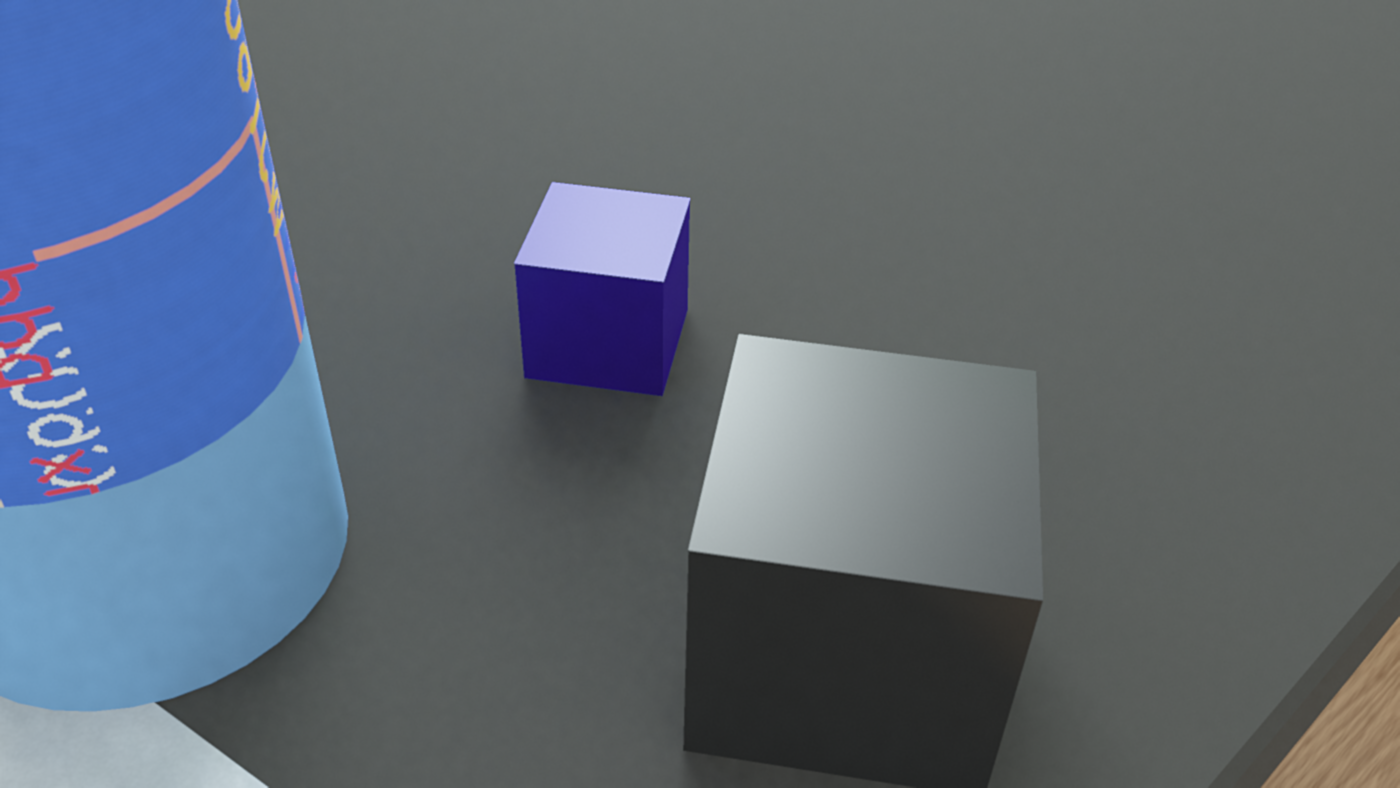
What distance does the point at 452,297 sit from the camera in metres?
0.254

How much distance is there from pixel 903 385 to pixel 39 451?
104 mm

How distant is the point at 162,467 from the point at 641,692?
0.230 ft

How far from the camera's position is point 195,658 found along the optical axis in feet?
0.597

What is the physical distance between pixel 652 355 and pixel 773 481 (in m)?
0.070

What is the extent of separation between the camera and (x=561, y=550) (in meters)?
0.207

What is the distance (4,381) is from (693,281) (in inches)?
5.42

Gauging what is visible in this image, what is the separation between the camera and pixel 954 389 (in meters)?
0.176

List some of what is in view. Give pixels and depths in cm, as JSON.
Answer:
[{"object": "cube", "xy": [864, 564], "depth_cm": 15.3}]

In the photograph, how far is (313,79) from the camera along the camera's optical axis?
0.315 metres

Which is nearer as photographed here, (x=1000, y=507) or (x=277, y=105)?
(x=1000, y=507)

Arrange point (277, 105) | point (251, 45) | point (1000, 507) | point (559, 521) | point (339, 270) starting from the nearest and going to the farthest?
1. point (1000, 507)
2. point (559, 521)
3. point (339, 270)
4. point (277, 105)
5. point (251, 45)

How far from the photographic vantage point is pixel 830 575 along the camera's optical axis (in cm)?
15.2

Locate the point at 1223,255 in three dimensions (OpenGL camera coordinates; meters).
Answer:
(0.105, 0.028, -0.270)

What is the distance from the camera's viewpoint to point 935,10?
1.147ft

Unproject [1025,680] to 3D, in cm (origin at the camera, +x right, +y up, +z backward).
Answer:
(4.6, -4.1, -19.0)

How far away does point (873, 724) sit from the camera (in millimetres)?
169

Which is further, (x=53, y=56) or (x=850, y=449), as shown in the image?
(x=850, y=449)
